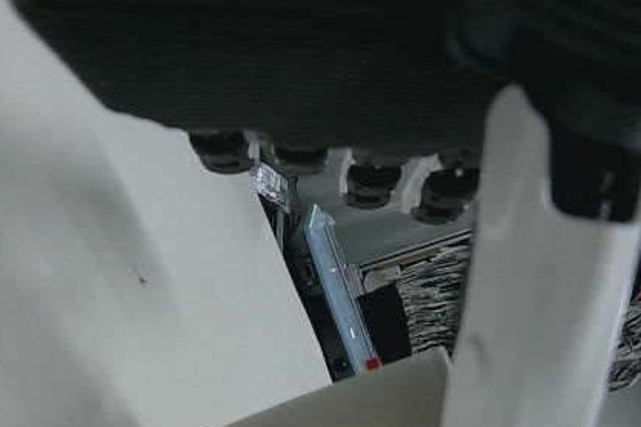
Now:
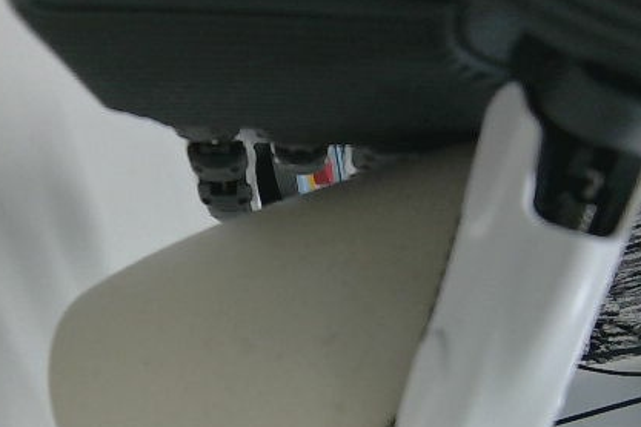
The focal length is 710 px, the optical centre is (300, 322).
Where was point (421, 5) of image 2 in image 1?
on the gripper
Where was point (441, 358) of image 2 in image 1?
moved
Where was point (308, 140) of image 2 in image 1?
on the gripper
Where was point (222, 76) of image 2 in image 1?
on the gripper
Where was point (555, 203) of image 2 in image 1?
on the gripper
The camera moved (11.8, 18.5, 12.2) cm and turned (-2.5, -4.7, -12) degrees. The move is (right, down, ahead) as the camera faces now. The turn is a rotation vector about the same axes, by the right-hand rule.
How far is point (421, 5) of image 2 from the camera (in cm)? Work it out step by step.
Match in image 1: it moves with the camera, so can't triangulate
Depth by eye ≈ 7.6 cm
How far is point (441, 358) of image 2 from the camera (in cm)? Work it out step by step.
Match in image 1: it moved, so can't triangulate
Depth by eye ≈ 8.8 cm
